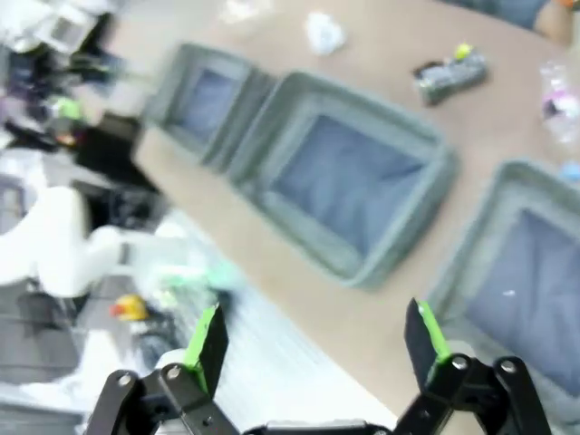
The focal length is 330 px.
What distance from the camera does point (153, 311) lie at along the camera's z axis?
89.3 centimetres

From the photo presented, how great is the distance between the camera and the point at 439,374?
0.089 meters

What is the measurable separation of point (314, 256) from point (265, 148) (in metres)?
0.208

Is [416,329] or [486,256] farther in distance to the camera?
[486,256]

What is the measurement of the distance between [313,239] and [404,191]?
0.504 feet

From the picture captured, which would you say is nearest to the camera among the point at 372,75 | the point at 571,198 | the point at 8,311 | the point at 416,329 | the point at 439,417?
the point at 439,417

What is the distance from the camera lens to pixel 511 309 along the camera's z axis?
12.85 inches

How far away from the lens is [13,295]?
2369 millimetres

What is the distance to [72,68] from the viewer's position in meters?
0.396

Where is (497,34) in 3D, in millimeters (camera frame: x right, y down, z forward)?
(325, -293, 380)

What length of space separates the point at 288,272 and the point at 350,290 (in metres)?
0.110

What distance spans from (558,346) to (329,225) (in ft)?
1.198

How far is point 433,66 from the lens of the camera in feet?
1.294

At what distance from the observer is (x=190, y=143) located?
70.6 centimetres

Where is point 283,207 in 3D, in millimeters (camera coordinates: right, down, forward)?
(-7, -28, 544)

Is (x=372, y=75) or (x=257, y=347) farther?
(x=257, y=347)

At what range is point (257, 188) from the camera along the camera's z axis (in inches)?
22.10

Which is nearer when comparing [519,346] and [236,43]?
[519,346]

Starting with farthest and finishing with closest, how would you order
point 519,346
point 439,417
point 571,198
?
point 519,346
point 571,198
point 439,417

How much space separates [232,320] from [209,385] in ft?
2.232

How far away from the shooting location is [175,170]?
74.6cm

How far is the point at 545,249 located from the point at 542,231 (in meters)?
0.022

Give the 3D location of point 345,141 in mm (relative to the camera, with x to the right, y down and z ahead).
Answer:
(89, -127, 498)
